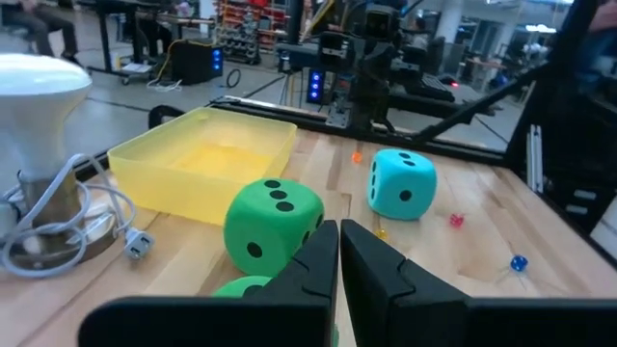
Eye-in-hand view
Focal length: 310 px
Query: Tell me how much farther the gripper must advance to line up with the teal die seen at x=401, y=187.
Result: 292 mm
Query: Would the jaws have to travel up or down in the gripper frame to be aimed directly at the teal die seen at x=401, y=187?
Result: down
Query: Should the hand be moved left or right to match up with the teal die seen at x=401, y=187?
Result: right
